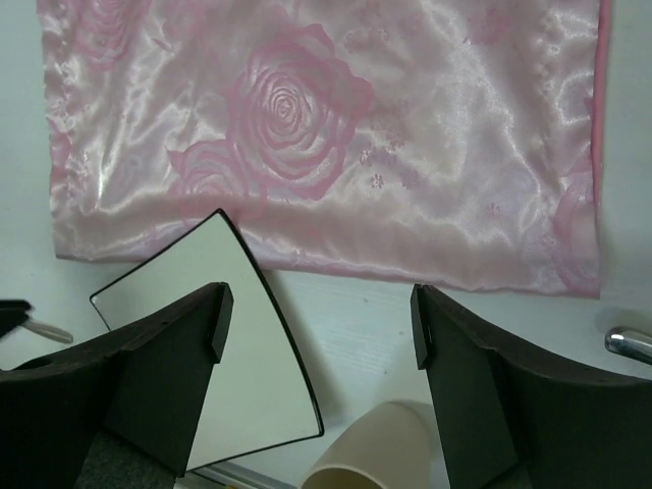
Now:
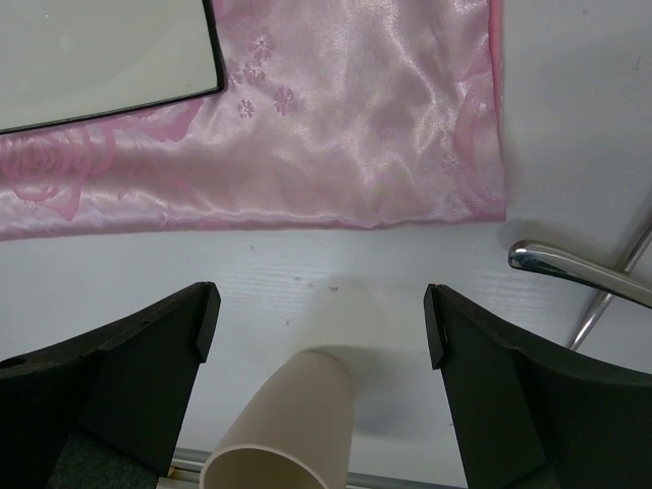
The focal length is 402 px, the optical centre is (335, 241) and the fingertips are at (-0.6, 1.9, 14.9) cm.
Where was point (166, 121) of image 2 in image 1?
[310, 184]
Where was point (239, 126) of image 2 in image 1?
[370, 194]
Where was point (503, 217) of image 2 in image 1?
[597, 295]
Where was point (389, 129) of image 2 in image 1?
[497, 210]
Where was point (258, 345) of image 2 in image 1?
[354, 390]
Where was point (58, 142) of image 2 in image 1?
[224, 192]
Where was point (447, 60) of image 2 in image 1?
[553, 159]
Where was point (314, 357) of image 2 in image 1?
[397, 408]
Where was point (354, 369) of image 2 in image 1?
[433, 428]
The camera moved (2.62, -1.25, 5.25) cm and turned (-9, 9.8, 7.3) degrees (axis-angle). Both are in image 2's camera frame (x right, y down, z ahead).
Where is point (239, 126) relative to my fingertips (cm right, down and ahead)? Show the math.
In image 1: (370, 194)
Lens distortion: small
Corrected for the turn = (370, 194) rotated by (9, -9.8, -7.3) degrees = (291, 128)
Parallax in x = 291 - 239 = 52 px
Pixels from centre = 291 - 335 = -44 px
Depth = (focal length * move right - pixels from centre * move ahead) / parallax = (402 * 2.62 - (-44) * 5.25) / 52 = (1053.24 - (-231)) / 52 = 1284.24 / 52 = 24.7 cm
Right of the camera = (x - centre x) * depth / focal length = (239 - 335) * 24.7 / 402 = -5.9 cm
Down from the camera = (y - centre y) * depth / focal length = (126 - 241) * 24.7 / 402 = -7.1 cm
Offset = (right, down, depth) - fingertips = (-5.9, -7.1, 24.7) - (-0.6, 1.9, 14.9) = (-5.3, -9.0, 9.8) cm
Between the fingers? no
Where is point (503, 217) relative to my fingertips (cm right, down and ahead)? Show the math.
In image 1: (597, 295)
Lens distortion: small
Corrected for the turn = (597, 295) rotated by (9, -9.8, -7.3) degrees = (508, 203)
Parallax in y = 203 - 217 = -14 px
Pixels from centre = 203 - 241 = -38 px
Depth = (focal length * move down - pixels from centre * move ahead) / parallax = (402 * (-1.25) - (-38) * 5.25) / (-14) = (-502.5 - (-199.5)) / (-14) = -303 / (-14) = 21.6 cm
Right of the camera = (x - centre x) * depth / focal length = (503 - 335) * 21.6 / 402 = 9.0 cm
Down from the camera = (y - centre y) * depth / focal length = (217 - 241) * 21.6 / 402 = -1.3 cm
Offset = (right, down, depth) - fingertips = (9.0, -1.3, 21.6) - (-0.6, 1.9, 14.9) = (9.6, -3.2, 6.7) cm
Between the fingers? no
